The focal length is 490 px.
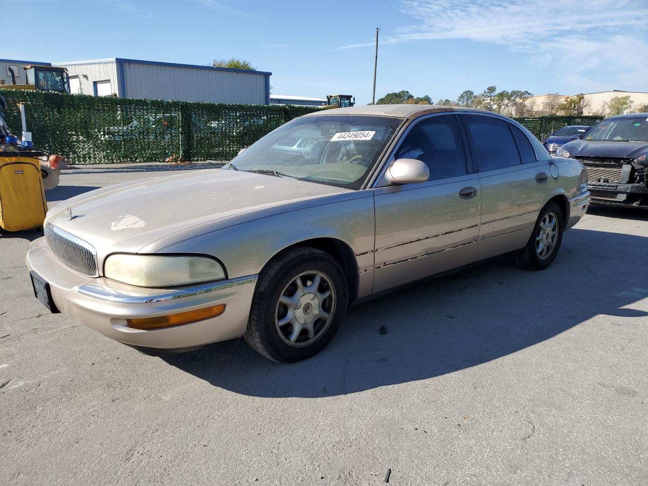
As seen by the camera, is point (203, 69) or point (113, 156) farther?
point (203, 69)

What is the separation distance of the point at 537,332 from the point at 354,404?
1744 mm

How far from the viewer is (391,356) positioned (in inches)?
129

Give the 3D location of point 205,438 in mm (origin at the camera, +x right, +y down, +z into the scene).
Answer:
(-582, 962, 2426)

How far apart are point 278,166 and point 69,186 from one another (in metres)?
8.35

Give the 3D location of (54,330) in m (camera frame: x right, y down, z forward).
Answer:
(-1.92, 0.63, 3.51)

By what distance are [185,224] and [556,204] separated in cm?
401

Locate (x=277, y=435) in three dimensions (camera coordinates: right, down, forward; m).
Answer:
(-0.23, 0.96, 2.46)

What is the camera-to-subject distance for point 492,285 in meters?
4.72

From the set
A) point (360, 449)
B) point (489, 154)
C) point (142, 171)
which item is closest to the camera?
point (360, 449)

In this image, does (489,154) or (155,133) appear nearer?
(489,154)

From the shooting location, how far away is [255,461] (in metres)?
2.27

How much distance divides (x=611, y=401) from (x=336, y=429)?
5.32 ft

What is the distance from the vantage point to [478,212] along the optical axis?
13.5 ft

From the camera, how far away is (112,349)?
10.7 ft

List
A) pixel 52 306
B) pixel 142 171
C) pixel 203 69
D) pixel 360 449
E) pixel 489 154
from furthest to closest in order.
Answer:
pixel 203 69, pixel 142 171, pixel 489 154, pixel 52 306, pixel 360 449

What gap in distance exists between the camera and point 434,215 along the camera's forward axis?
3.73 meters

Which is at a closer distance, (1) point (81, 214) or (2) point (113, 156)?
(1) point (81, 214)

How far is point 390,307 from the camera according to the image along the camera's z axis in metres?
4.12

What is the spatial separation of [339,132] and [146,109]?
1393 cm

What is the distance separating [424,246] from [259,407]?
1.76 m

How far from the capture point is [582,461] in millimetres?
2311

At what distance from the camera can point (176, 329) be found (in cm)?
257
